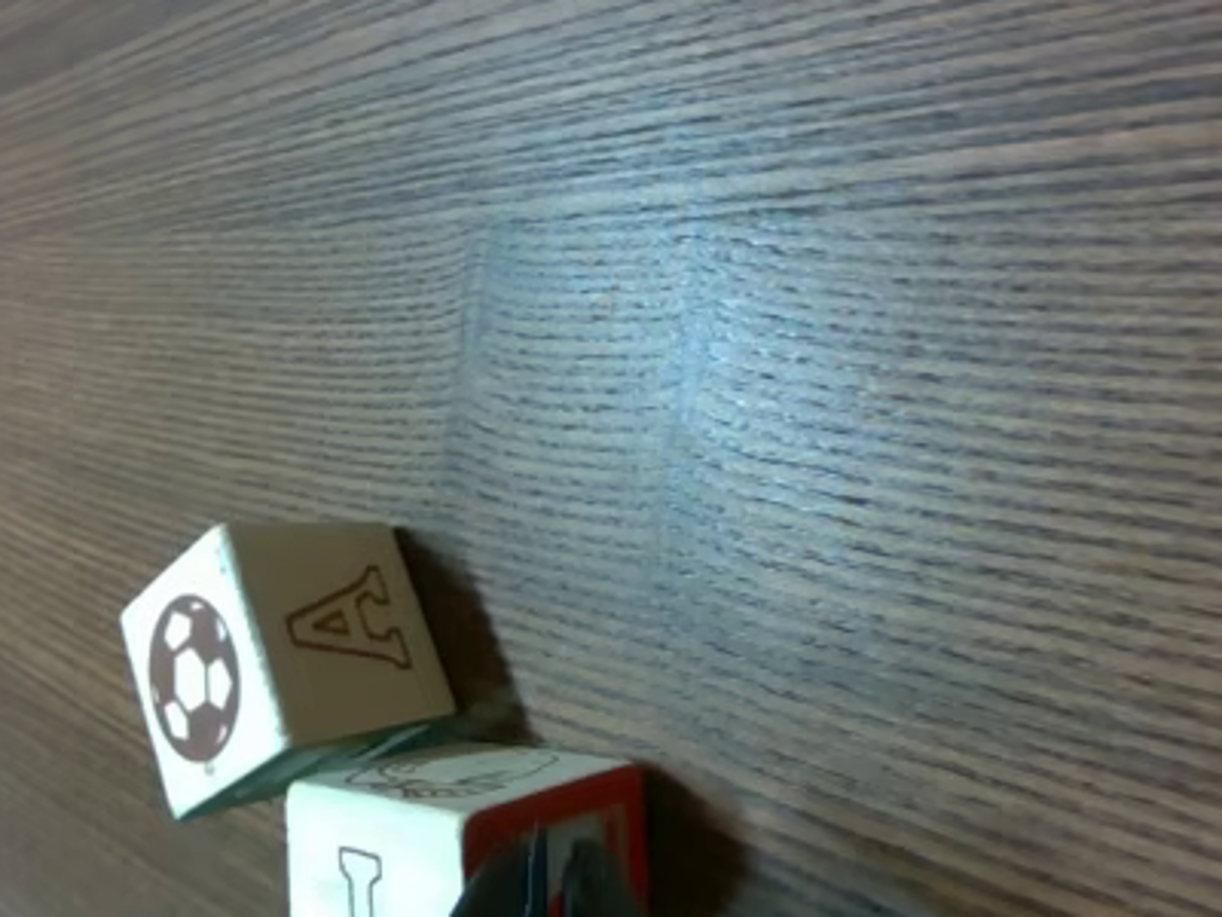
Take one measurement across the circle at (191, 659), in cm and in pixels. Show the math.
True span ≈ 2.2 cm
Edge pixels: (184, 594), (203, 761)
Span in pixels = √((203 - 184)² + (761 - 594)²) = 168 px
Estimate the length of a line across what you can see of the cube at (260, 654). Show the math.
True span ≈ 4.0 cm
Edge pixels: (140, 698), (416, 599)
Span in pixels = √((416 - 140)² + (698 - 599)²) = 293 px
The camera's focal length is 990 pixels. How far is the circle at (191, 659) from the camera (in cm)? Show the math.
Distance = focal length × true span / span in pixels = 990 × 2.2 / 168 = 13.0 cm
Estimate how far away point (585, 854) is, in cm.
8.6
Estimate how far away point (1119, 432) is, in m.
0.090
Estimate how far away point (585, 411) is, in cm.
12.8
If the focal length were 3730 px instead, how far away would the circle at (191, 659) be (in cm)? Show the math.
Distance = focal length × true span / span in pixels = 3730 × 2.2 / 168 = 48.8 cm
